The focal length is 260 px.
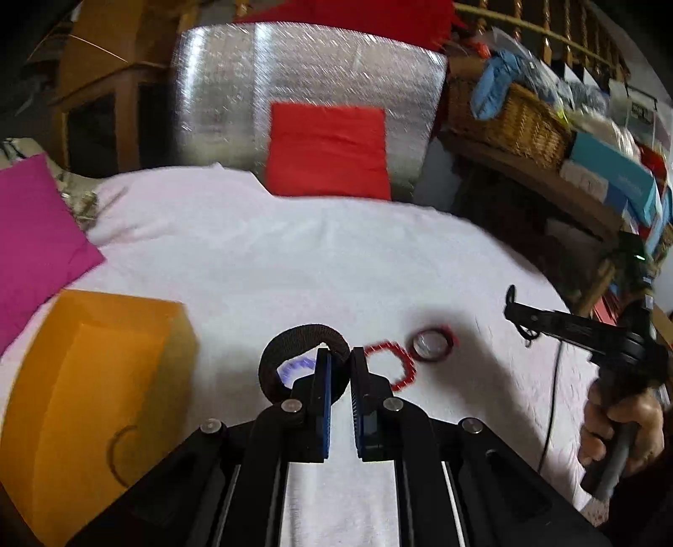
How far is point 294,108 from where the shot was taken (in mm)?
714

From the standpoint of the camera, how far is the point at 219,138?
76.6 cm

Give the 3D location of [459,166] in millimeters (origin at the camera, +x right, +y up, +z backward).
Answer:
(551, 545, -964)

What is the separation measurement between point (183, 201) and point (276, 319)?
1.257 feet

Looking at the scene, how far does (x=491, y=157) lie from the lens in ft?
1.983

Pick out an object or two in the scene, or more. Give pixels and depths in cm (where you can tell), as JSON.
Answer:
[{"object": "pink cloth", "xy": [38, 235]}, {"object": "wicker basket", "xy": [522, 122], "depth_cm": 45.5}, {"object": "dark red bangle", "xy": [430, 344]}, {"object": "white cloth", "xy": [294, 261], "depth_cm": 38.1}, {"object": "open orange box", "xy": [97, 378]}, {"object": "red cushion", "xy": [328, 152], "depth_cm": 72.2}]

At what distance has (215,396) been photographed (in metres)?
0.203

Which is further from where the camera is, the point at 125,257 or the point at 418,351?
the point at 125,257

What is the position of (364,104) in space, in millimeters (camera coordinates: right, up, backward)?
(105, 668, -763)

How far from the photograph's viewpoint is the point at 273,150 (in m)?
0.710

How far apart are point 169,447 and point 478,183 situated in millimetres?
1250

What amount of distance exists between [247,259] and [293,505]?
0.327 meters

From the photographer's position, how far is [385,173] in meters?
0.795

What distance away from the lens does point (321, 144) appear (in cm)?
72.2

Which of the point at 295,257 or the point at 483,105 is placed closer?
the point at 295,257

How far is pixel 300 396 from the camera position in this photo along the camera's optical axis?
0.269 ft

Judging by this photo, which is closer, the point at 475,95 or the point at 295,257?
the point at 295,257

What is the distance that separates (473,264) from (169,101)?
110.0 cm
